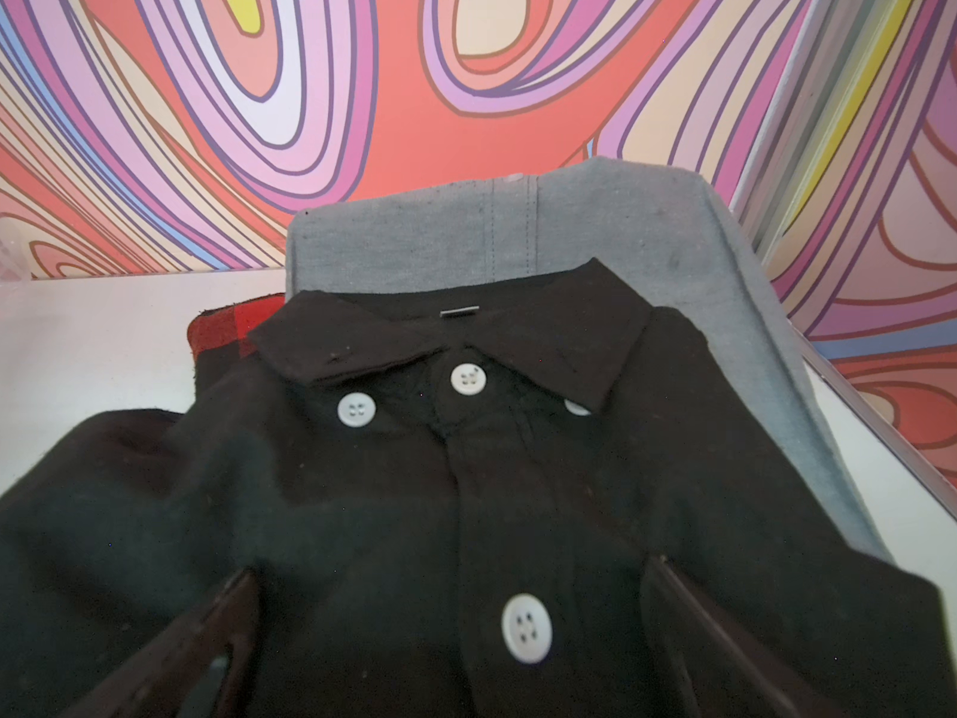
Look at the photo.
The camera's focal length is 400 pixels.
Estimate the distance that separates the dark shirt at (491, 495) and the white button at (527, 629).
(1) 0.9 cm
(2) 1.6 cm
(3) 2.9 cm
3
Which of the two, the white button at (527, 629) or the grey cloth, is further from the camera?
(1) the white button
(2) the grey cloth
2
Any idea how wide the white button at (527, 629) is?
1.1 cm.
